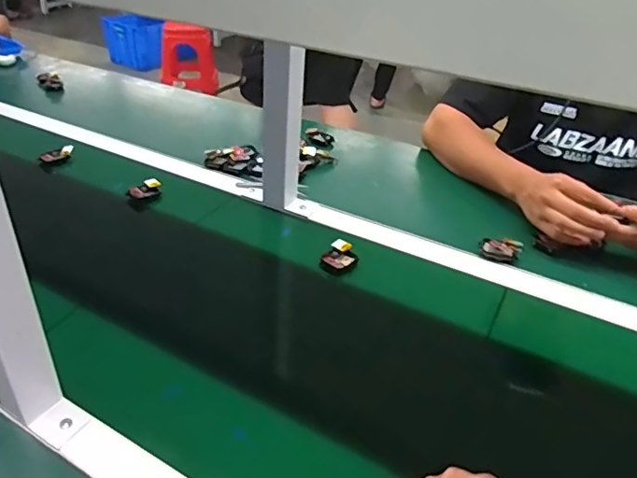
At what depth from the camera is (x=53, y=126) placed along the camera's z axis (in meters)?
0.977

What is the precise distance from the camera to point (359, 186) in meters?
0.900

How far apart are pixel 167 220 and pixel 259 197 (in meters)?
0.145

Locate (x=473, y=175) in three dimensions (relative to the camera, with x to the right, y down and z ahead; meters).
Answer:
(0.246, -0.102, 0.868)

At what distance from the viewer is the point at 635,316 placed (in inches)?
25.26

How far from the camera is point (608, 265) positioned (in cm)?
71.6

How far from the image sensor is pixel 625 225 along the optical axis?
0.682 metres

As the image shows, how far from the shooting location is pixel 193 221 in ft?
2.610

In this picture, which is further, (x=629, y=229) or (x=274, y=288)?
(x=274, y=288)

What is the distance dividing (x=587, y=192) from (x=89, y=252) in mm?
770

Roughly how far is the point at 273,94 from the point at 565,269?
0.441m

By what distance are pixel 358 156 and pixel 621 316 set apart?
1.565 feet

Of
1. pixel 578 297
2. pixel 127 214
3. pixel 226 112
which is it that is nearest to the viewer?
pixel 578 297

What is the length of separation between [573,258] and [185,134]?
858 millimetres

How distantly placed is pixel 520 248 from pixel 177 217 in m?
0.487

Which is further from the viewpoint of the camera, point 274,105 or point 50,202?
point 50,202

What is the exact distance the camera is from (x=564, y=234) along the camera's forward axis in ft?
2.344

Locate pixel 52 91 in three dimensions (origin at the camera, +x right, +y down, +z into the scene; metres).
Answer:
(-0.588, -0.328, 1.120)

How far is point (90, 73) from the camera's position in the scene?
1210 mm

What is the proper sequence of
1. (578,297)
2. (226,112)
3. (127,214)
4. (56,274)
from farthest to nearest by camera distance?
(226,112) → (56,274) → (127,214) → (578,297)

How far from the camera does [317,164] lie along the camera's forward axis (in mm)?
893

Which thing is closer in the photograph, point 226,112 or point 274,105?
point 274,105

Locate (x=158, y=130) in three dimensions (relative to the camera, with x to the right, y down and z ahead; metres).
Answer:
(-0.368, -0.250, 1.182)
